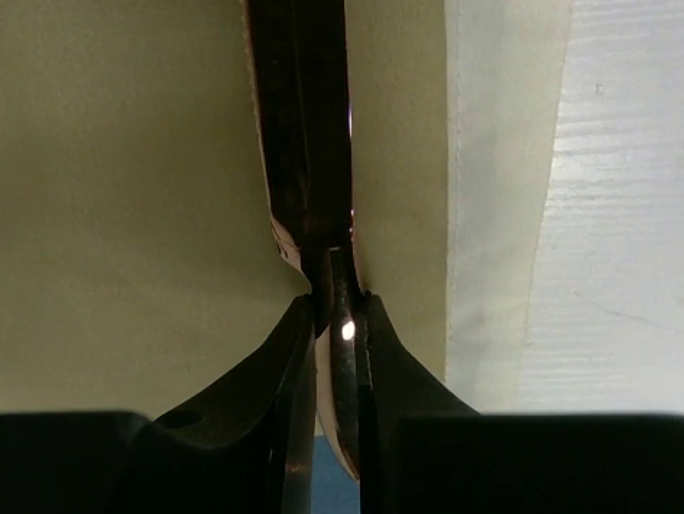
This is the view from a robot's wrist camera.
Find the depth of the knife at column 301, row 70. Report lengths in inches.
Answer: 4.4 in
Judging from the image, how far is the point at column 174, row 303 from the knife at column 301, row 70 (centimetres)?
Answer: 7.7 cm
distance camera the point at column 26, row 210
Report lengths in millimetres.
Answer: 140 mm
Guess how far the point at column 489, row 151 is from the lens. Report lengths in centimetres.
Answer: 13.2 cm
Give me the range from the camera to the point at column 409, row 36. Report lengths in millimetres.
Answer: 115 mm
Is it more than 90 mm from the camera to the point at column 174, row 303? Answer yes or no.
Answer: Yes
